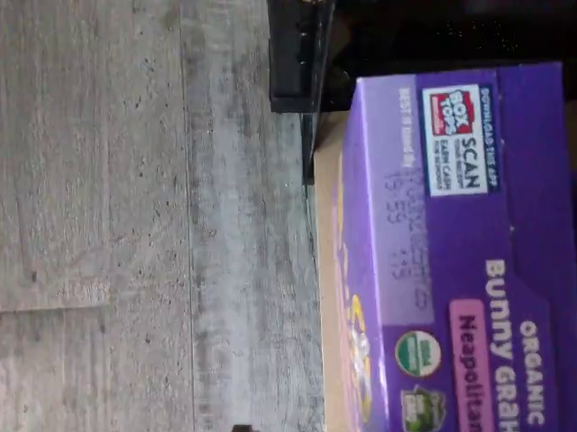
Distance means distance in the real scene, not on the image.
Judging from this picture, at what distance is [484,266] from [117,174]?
1.080 feet

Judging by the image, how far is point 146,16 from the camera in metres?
0.409

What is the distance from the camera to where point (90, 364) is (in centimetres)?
38.2

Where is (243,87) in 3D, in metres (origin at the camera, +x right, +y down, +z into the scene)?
(-0.039, -0.103, 0.406)

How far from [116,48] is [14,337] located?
0.725ft

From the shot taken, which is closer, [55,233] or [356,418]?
[356,418]

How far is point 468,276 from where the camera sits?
119mm

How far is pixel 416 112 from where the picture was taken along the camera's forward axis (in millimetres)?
123

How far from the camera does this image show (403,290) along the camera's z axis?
0.394 feet

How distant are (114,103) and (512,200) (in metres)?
0.345

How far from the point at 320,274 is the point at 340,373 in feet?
0.189

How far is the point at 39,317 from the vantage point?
385 mm

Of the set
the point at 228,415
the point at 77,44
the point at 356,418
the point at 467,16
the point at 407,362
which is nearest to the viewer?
the point at 407,362

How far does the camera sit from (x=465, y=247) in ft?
0.393

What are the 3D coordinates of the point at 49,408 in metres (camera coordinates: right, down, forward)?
(-0.171, 0.126, 0.378)

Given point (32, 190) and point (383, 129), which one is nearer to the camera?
point (383, 129)

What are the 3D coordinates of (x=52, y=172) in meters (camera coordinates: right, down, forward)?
(-0.176, -0.039, 0.396)

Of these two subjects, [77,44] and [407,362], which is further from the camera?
[77,44]

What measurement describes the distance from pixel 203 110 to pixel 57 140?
4.25 inches

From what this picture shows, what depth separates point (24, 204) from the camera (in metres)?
0.393

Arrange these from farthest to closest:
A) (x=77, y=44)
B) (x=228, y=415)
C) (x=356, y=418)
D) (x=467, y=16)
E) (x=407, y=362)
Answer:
(x=77, y=44) → (x=228, y=415) → (x=467, y=16) → (x=356, y=418) → (x=407, y=362)

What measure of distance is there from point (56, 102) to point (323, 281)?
241mm

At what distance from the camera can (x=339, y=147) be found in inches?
12.78
